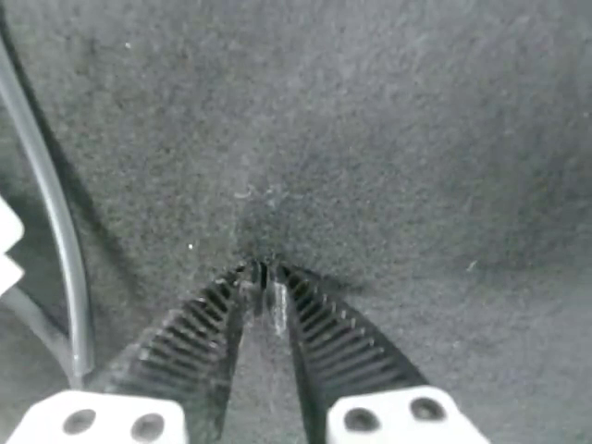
Judging from the image, how far is the spot at pixel (64, 314) from the spot at pixel (153, 378)? (in cm) Round it. Tell me briefly. The distance is about 6 cm.
does the spot at pixel (64, 314) sit closer to the lens than the spot at pixel (539, 64) does
(Y/N) N
how far the spot at pixel (587, 219) from the spot at pixel (268, 178)
(in cm) Round it. Tell me briefly. I get 8 cm.
Tell me if the spot at pixel (587, 219) is beyond 30 cm from the camera. (Y/N) N
How far does the camera sit from the spot at pixel (588, 374)? (in cm) Round it. Tell me briefly. Maybe 13 cm.
